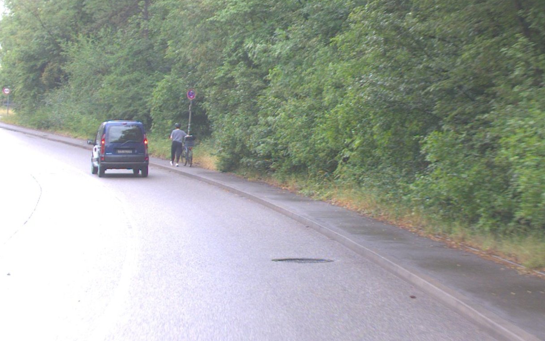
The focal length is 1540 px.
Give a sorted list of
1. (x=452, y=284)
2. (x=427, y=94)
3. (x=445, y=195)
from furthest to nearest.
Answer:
(x=427, y=94)
(x=445, y=195)
(x=452, y=284)

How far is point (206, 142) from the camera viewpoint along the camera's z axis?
56315mm

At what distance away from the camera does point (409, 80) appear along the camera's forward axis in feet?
94.7

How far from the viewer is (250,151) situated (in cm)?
4670

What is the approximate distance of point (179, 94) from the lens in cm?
6286

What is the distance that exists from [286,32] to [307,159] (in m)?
7.37

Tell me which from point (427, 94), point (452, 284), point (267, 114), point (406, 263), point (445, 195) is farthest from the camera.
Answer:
point (267, 114)

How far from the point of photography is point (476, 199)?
22337 millimetres

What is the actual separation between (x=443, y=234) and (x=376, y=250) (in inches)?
112

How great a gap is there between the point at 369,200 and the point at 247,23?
20.2 m

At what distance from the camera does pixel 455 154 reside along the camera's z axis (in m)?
23.1

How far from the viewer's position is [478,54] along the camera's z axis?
2731 centimetres

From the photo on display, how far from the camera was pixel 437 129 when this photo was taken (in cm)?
2731

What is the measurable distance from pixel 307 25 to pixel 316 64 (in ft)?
5.01

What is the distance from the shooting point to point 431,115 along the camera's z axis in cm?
2733

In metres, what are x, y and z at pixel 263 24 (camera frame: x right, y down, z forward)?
(-0.28, -4.52, 48.18)

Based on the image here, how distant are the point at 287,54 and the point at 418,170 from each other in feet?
35.7

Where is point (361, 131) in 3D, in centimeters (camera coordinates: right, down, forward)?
(166, -73, 2892)

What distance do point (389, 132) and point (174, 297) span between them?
16525 millimetres

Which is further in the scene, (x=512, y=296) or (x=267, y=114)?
(x=267, y=114)

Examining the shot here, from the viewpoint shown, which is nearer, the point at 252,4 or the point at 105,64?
the point at 252,4

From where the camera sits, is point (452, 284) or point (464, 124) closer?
point (452, 284)

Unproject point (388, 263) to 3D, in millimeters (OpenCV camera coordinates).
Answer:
(1491, 1194, 19803)
